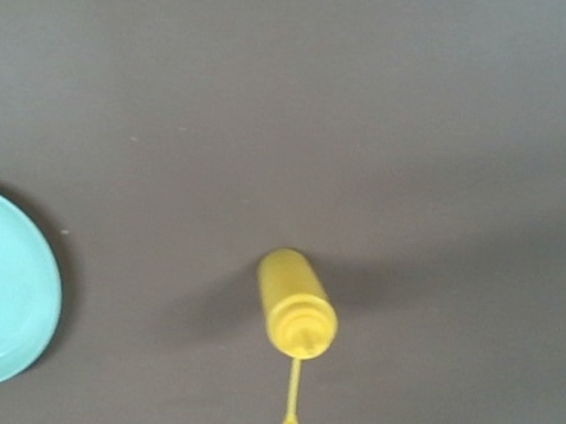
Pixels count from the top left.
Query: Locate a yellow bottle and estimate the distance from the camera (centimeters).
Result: (298, 305), 40.7 cm
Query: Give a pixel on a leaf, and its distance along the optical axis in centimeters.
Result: not in frame
